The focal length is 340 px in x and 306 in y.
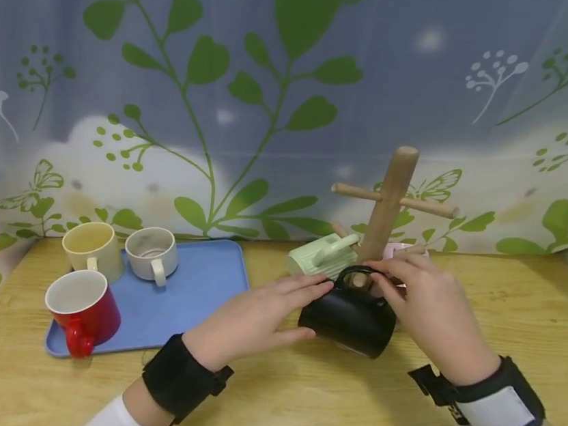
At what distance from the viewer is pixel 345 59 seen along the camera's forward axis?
0.390 metres

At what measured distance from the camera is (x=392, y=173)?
1.253ft

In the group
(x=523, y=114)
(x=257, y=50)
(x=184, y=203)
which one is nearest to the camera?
(x=257, y=50)

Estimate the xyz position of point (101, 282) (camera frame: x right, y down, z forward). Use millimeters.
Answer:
(-247, 105, 440)

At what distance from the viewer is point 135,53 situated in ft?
1.244

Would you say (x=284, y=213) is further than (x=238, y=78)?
Yes

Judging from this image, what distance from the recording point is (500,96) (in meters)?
0.430

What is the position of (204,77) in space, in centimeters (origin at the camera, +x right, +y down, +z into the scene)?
(-9.6, -18.2, 40.4)

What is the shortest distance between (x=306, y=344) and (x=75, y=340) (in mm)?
307

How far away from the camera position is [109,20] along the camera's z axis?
35.6 centimetres

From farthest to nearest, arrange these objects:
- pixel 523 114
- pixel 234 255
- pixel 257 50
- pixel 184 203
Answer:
pixel 234 255 → pixel 184 203 → pixel 523 114 → pixel 257 50

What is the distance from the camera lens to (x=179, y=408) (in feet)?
1.044

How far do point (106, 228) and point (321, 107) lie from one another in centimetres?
38.7

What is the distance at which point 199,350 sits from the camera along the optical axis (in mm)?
323

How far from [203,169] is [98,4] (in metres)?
0.250

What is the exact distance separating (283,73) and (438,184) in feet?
0.920

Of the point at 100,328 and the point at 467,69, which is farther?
the point at 100,328

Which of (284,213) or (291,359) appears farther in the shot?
(284,213)

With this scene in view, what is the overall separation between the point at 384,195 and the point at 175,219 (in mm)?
359

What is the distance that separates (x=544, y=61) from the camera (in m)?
0.403

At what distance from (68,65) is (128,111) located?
9.2cm

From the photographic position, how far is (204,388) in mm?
320

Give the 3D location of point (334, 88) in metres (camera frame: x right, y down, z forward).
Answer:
(0.058, -0.162, 0.412)
